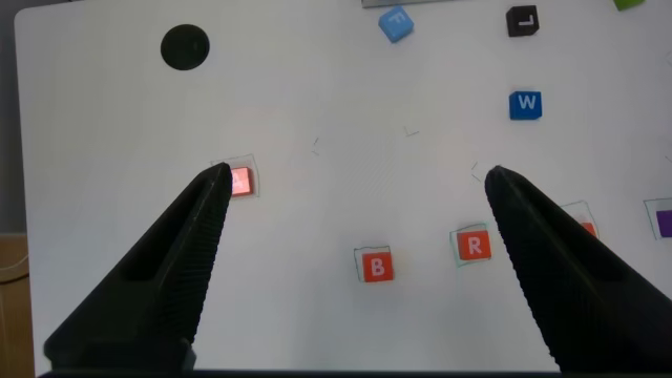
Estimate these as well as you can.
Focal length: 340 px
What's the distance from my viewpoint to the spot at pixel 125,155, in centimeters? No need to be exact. 39 centimeters
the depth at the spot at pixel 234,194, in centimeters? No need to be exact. 37 centimeters
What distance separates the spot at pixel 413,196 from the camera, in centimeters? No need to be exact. 38 centimeters
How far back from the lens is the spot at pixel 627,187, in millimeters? 388 millimeters
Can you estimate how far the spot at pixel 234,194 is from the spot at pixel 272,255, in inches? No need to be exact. 3 inches
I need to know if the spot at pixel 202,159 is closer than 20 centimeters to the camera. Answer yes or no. no
